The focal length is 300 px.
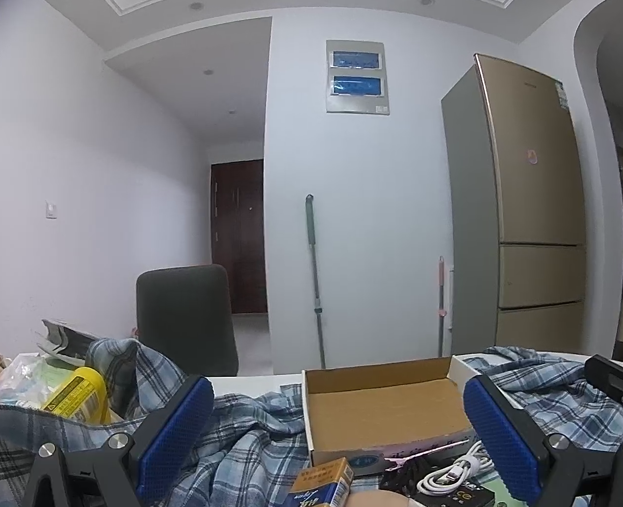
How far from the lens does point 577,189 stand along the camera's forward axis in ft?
3.02

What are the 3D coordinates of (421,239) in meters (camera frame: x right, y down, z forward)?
(0.553, -0.079, 1.455)

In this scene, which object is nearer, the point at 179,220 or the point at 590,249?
the point at 590,249

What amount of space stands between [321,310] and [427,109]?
1224 millimetres

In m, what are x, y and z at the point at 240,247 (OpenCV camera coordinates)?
(-0.983, -0.096, 4.089)

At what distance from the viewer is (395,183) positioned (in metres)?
1.46

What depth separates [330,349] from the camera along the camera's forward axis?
1470 millimetres

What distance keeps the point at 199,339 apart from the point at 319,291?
2.121 ft

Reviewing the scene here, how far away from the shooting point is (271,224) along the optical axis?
147.3cm

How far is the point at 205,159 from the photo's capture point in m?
3.97

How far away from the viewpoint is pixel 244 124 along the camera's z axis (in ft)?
11.45

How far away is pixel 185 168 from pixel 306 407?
11.738 ft

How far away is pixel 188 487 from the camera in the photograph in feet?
0.62

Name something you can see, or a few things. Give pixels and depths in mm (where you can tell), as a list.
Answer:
- yellow bottle (76,394)
- white cable (453,472)
- open cardboard box (383,405): 362 mm
- black box (457,504): 142 mm
- dark chair (185,321): 992 mm
- gold packet (312,502): 170 mm

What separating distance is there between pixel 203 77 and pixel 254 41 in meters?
0.68

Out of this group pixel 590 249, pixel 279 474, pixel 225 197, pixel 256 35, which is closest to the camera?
pixel 279 474

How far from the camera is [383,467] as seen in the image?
0.23 m

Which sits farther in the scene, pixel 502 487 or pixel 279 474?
pixel 279 474
